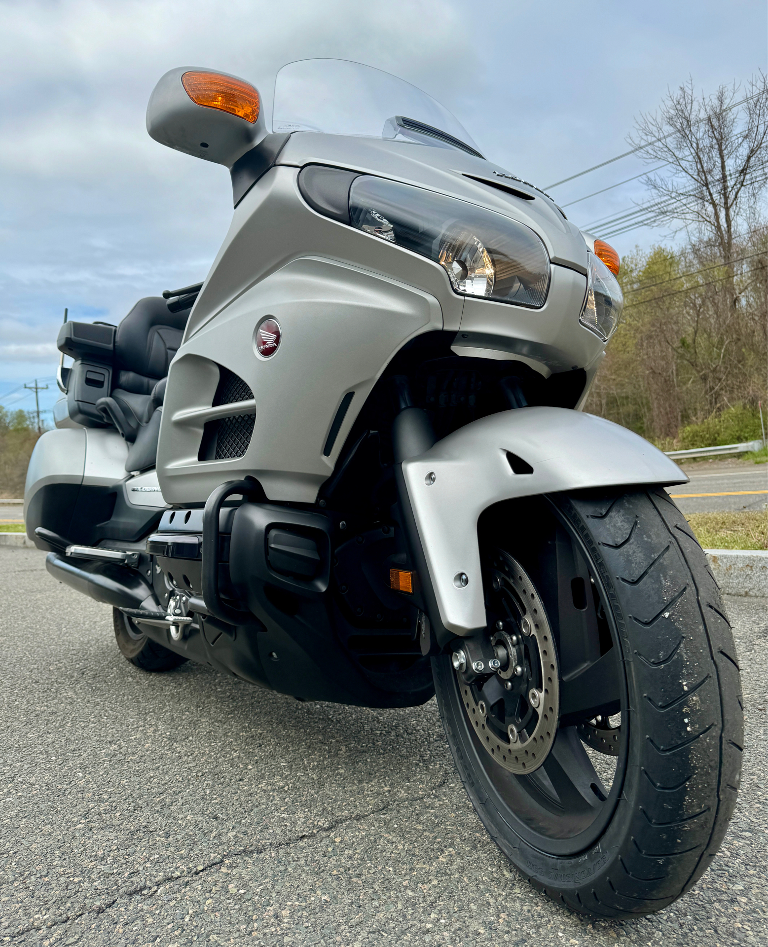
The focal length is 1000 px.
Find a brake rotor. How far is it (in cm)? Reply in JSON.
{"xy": [524, 689], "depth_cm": 136.0}
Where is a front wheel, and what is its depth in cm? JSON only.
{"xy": [600, 701], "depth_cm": 126.6}
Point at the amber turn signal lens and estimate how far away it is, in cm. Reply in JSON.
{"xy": [223, 94], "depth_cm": 146.5}
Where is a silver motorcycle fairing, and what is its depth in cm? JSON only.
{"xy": [324, 336], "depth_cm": 144.4}
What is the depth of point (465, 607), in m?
1.308
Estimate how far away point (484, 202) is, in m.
1.411
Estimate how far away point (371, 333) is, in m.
1.403
